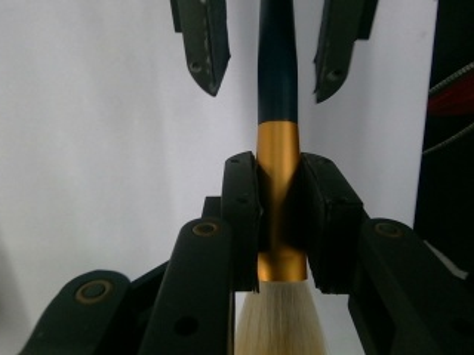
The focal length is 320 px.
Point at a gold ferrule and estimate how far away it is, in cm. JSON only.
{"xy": [280, 256], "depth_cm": 8.1}
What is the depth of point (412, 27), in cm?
18.6
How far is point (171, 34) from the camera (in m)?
0.173
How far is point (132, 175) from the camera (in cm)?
19.6
